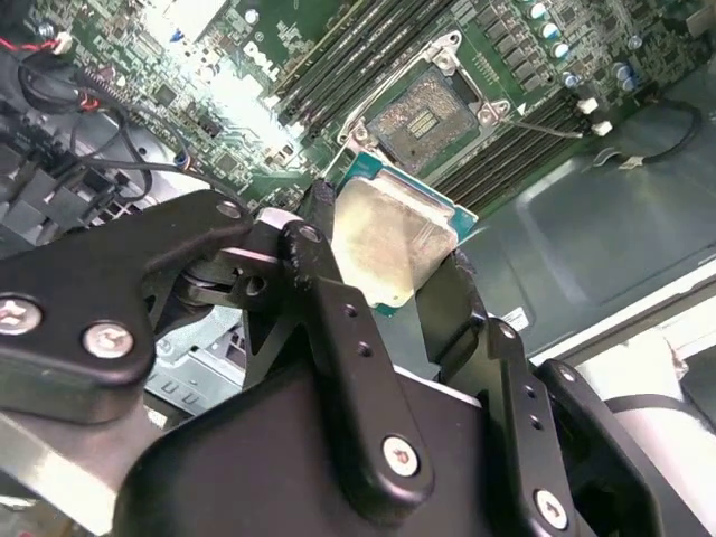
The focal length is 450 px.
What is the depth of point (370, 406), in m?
0.067
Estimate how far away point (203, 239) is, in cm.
9.0
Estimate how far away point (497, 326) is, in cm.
12.0
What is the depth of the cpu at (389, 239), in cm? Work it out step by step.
Actual size ~ 4.1 cm
Endpoints: (334, 205), (436, 269)
Size in pixels = sqrt((436 - 334)**2 + (269 - 205)**2) = 120 px
Depth = focal length * actual size / size in pixels = 450 * 4.1 / 120 = 15.4 cm
